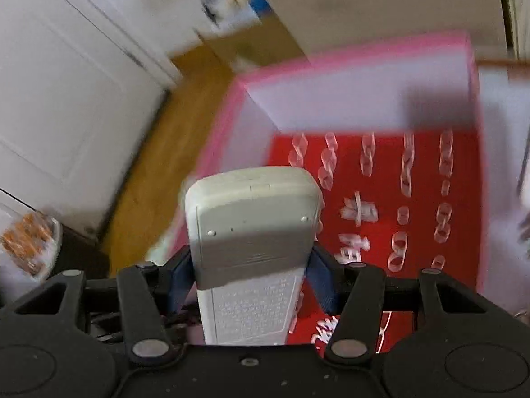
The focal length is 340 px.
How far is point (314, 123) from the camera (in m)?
0.320
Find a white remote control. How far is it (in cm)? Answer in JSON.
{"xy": [249, 224], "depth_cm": 11.2}
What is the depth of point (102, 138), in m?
1.278
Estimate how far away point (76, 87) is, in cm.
118.6
